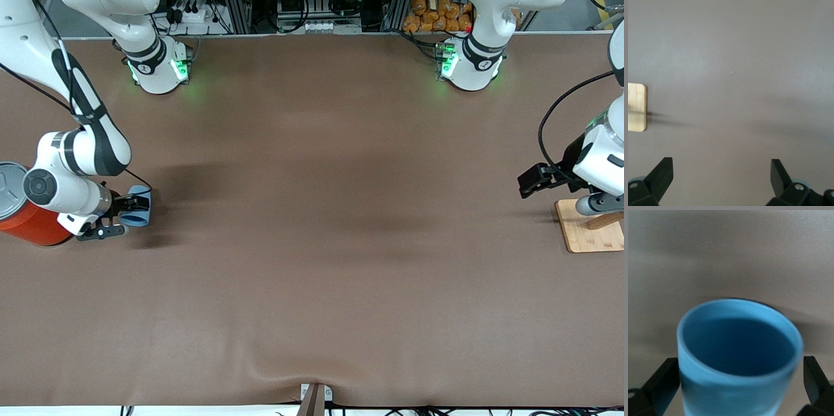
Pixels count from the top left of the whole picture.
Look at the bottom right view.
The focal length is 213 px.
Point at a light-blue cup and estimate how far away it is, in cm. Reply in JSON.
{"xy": [740, 358], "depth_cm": 17.9}
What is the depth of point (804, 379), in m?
0.149
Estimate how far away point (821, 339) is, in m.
0.175
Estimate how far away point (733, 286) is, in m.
0.164
